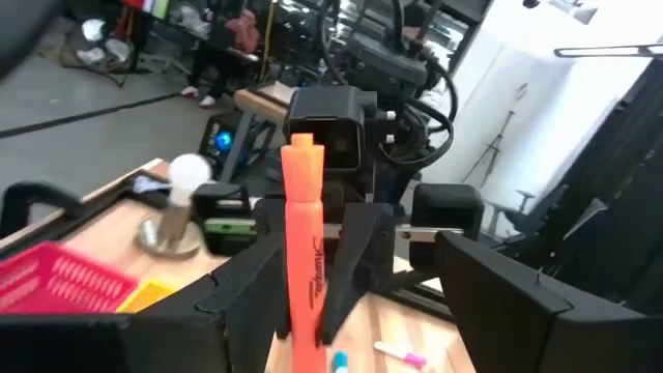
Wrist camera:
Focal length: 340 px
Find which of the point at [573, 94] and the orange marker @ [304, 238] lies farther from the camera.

That would be the point at [573, 94].

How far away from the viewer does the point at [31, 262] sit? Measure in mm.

About 355 mm.

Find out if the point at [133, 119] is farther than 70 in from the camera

yes

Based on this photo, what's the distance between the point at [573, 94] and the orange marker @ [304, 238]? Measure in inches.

Around 170.7 in, point to point.

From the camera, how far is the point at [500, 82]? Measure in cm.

Roughly 399.7 cm from the viewpoint.

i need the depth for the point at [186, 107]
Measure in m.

Looks like 3.992 m.

